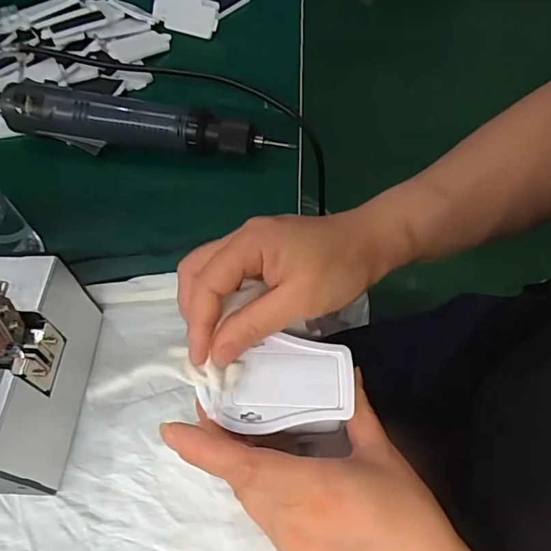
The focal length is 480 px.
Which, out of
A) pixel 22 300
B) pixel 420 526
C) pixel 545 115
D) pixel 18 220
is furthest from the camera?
pixel 18 220

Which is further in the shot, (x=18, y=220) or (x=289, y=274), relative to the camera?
(x=18, y=220)

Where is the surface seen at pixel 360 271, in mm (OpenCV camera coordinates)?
(48, -2, 272)

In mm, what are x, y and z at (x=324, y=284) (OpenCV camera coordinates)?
(27, 5, 267)

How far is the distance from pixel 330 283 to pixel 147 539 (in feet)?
0.602

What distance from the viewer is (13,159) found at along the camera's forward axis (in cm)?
46.2

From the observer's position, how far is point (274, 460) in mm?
231

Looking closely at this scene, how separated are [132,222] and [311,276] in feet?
0.781

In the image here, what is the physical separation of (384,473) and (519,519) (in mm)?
88

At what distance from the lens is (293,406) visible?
0.878ft

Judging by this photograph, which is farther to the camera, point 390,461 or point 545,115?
point 545,115

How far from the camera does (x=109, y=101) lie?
43.0 cm

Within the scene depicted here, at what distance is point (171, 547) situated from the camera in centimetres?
27.4

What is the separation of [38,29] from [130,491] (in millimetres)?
483

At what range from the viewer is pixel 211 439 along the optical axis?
23.3 cm

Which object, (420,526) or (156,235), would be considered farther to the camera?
(156,235)

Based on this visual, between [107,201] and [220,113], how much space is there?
0.141m

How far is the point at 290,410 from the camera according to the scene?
0.875 feet

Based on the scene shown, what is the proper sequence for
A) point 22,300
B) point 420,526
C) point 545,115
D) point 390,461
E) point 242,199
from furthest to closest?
point 242,199
point 545,115
point 22,300
point 390,461
point 420,526

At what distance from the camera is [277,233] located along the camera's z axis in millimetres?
261

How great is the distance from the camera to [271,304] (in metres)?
0.267

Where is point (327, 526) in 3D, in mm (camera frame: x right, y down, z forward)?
(25, 120, 226)

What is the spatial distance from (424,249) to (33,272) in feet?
0.777
